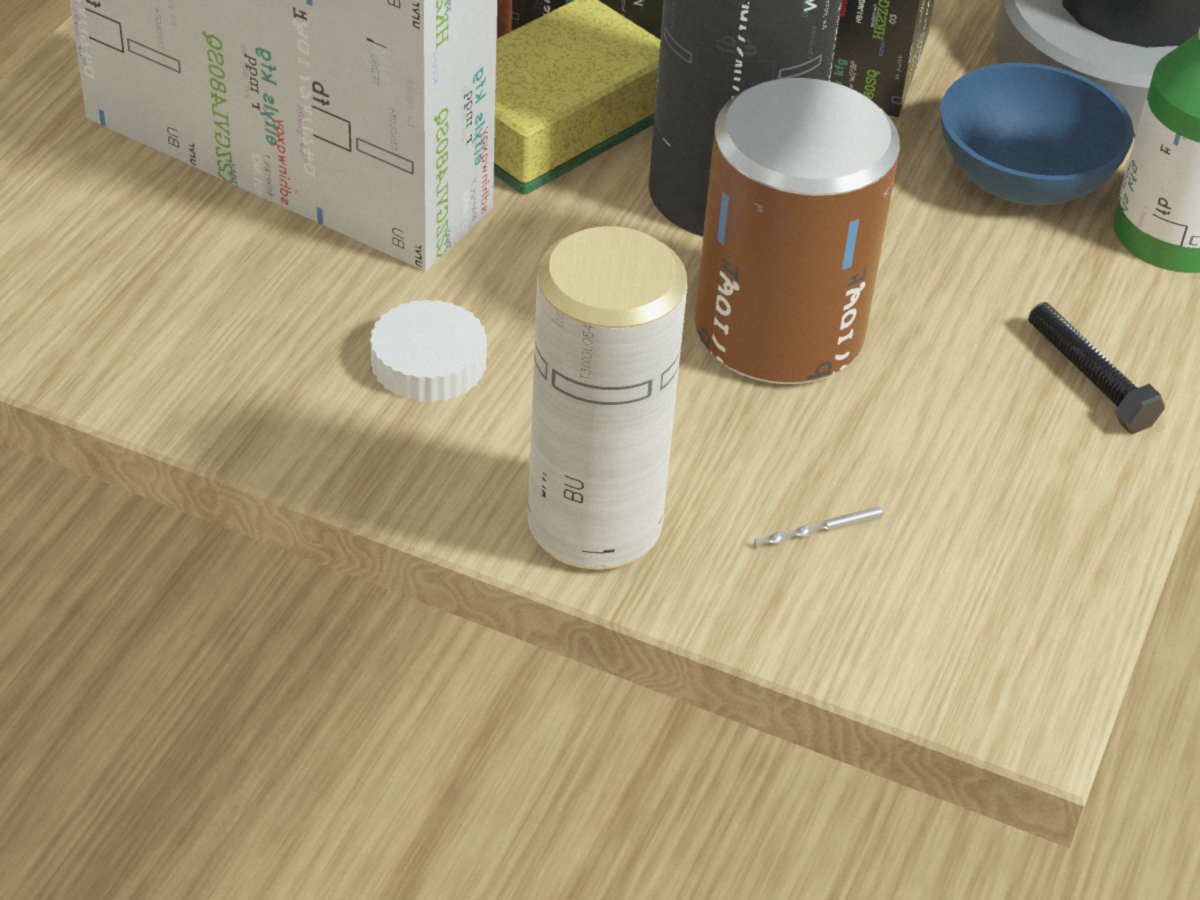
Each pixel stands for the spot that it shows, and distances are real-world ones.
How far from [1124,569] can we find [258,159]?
16.43 inches

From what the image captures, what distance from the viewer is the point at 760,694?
83.9cm

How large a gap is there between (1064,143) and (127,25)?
1.437ft

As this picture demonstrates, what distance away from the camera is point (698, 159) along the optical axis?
0.986m

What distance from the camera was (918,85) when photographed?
110.5cm

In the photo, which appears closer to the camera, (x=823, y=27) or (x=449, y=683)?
(x=823, y=27)

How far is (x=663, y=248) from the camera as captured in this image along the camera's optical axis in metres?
0.799

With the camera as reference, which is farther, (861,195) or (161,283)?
(161,283)

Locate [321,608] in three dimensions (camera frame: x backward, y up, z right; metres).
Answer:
(-1.885, -0.133, -0.234)

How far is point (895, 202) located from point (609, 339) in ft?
0.990

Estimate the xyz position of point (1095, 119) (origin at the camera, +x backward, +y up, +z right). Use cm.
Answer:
(-105.8, 15.6, 23.4)

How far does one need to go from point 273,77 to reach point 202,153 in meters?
0.075

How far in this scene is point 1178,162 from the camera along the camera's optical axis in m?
0.976

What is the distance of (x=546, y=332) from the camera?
2.604 feet

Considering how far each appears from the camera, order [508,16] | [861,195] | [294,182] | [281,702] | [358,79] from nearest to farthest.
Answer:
[861,195] → [358,79] → [294,182] → [508,16] → [281,702]

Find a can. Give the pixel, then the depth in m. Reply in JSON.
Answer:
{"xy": [603, 394], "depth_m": 0.798}

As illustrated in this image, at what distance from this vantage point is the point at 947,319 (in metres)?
0.983

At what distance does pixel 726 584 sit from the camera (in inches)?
34.14
